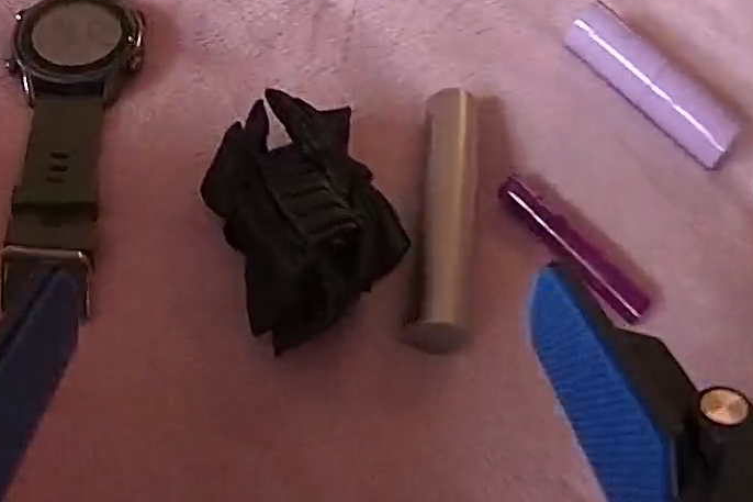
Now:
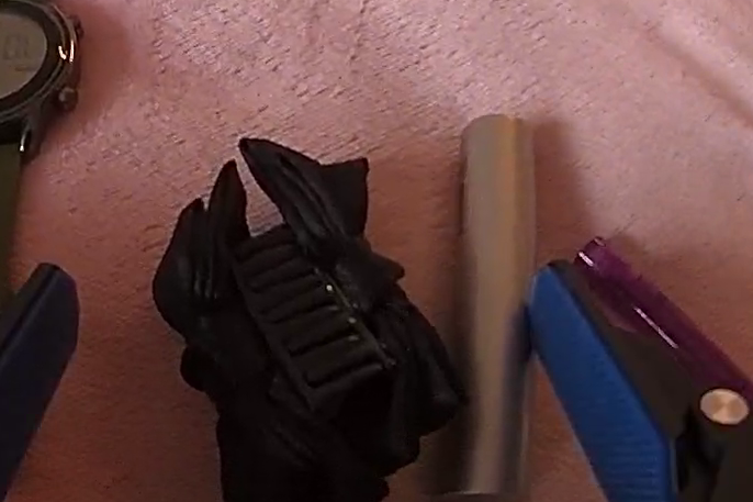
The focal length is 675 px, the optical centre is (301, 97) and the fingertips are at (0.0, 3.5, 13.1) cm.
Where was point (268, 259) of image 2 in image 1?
[283, 161]
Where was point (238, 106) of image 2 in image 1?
[261, 77]
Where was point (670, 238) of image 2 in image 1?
[580, 183]
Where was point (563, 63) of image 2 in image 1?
[501, 58]
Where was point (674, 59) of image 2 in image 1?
[589, 60]
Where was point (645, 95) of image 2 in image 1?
[565, 83]
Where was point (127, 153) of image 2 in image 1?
[181, 104]
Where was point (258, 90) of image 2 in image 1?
[275, 67]
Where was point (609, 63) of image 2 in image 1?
[537, 60]
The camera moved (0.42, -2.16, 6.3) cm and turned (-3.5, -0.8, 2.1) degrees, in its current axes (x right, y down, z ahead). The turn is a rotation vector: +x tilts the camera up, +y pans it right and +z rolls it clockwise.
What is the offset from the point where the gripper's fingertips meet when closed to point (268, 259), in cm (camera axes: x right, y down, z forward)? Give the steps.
In image 1: (283, 161)
Lens distortion: small
With the camera's turn undone = (283, 161) rotated by (3.5, 0.8, -2.1) degrees = (294, 120)
Disparity in y = 120 - 259 = -139 px
Pixels from centre = 120 - 97 = 23 px
Depth = (focal length * move down - pixels from centre * move ahead) / disparity = (675 * (-2.16) - 23 * 6.3) / (-139) = (-1458 - 144.9) / (-139) = -1602.9 / (-139) = 11.5 cm
Right of the camera = (x - centre x) * depth / focal length = (268 - 301) * 11.5 / 675 = -0.6 cm
Down from the camera = (y - centre y) * depth / focal length = (259 - 97) * 11.5 / 675 = 2.8 cm
From the fingertips = (right, down, depth) - fingertips = (-0.6, 2.8, 11.5) - (0.0, 3.5, 13.1) = (-0.6, -0.7, -1.6) cm
Would the fingertips close on that exact spot? maybe
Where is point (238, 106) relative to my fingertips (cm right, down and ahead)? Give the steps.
In image 1: (261, 77)
Lens distortion: small
With the camera's turn undone = (261, 77) rotated by (3.5, 0.8, -2.1) degrees = (269, 37)
Disparity in y = 37 - 106 = -69 px
Pixels from centre = 37 - 97 = -60 px
Depth = (focal length * move down - pixels from centre * move ahead) / disparity = (675 * (-2.16) - (-60) * 6.3) / (-69) = (-1458 - (-378)) / (-69) = -1080 / (-69) = 15.7 cm
Right of the camera = (x - centre x) * depth / focal length = (238 - 301) * 15.7 / 675 = -1.5 cm
Down from the camera = (y - centre y) * depth / focal length = (106 - 97) * 15.7 / 675 = 0.2 cm
From the fingertips = (right, down, depth) - fingertips = (-1.5, 0.2, 15.7) - (0.0, 3.5, 13.1) = (-1.5, -3.3, 2.6) cm
Would the fingertips close on that exact spot? no
